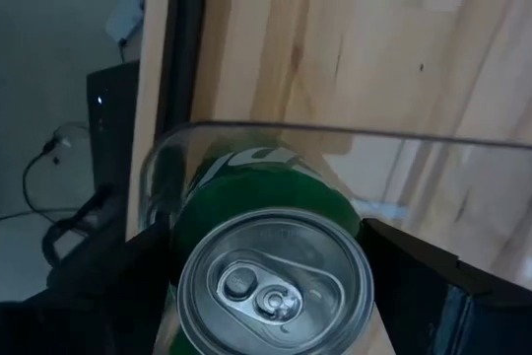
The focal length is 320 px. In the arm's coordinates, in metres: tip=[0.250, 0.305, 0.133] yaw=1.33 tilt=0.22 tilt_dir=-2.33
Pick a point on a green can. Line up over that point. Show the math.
Green can: at (272, 277)
Spot straight below the gripper: (259, 236)
Error right in the image ≈ 0.006 m
Error up in the image ≈ -0.001 m
Image right, in the arm's axes = (cos(yaw), sin(yaw)) = (cos(1.33), sin(1.33)) = (0.238, 0.971)
Image up, in the arm's axes = (-sin(yaw), cos(yaw)) = (-0.971, 0.238)
Move = error right × image right + error up × image up = 0.006 × (0.238, 0.971) + (-0.001) × (-0.971, 0.238) = (0.002, 0.006) m
New position = tip + move = (0.250, 0.305) + (0.002, 0.006) = (0.252, 0.311) m
Length of the move = √(0.002² + 0.006²) = 0.006 m
Already lined up (within 0.02 m)? 0.006 < 0.02, so yes
